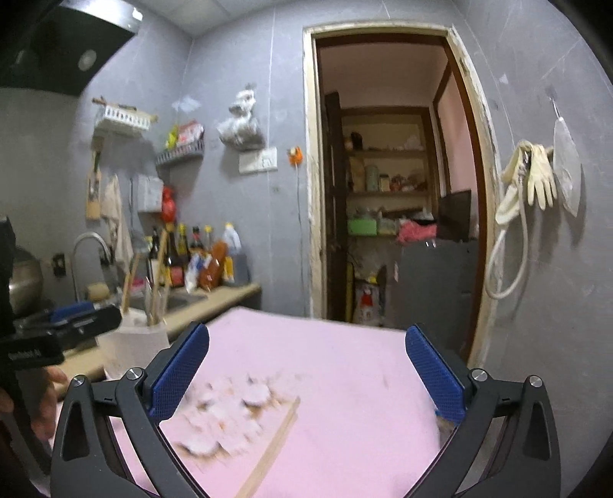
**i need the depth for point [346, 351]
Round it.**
about 42 centimetres

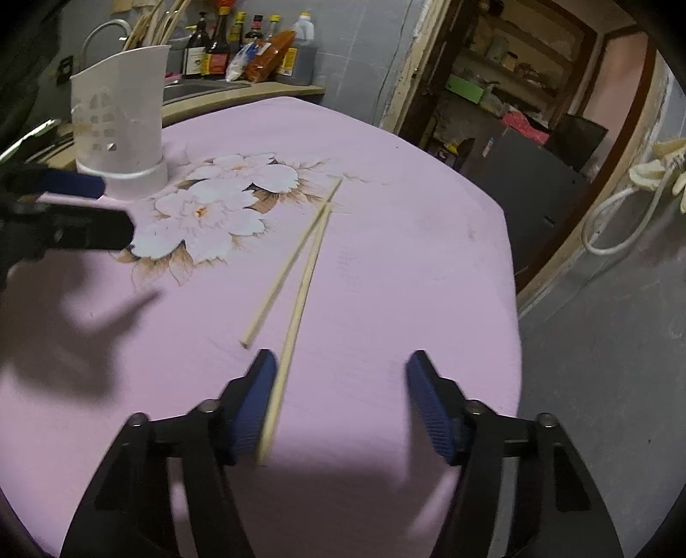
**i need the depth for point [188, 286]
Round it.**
about 13 centimetres

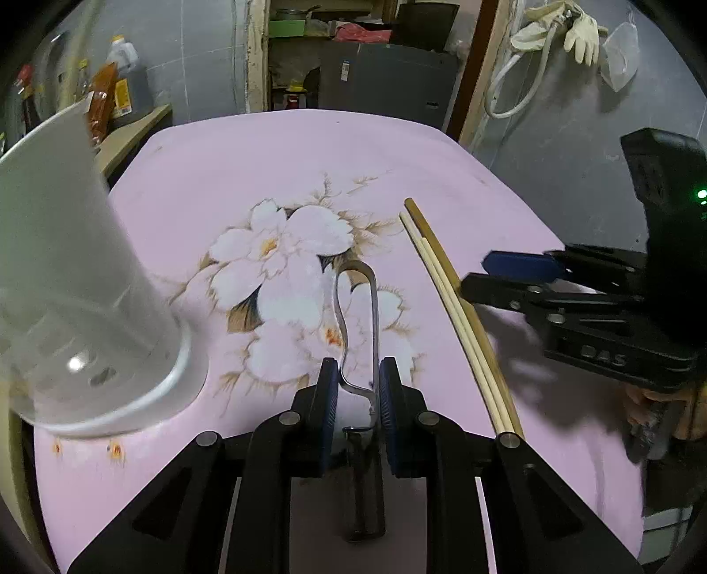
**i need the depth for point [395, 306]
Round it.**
about 16 centimetres

